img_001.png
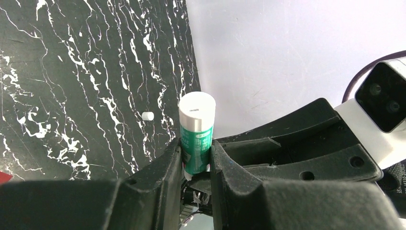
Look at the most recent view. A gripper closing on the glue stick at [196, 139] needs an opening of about nineteen millimetres.
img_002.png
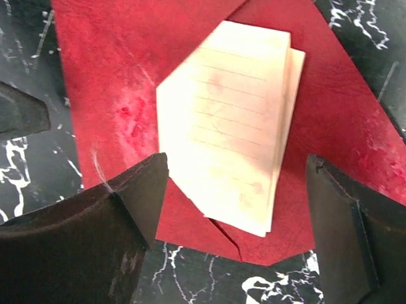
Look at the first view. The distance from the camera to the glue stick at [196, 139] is one hundred nineteen millimetres.
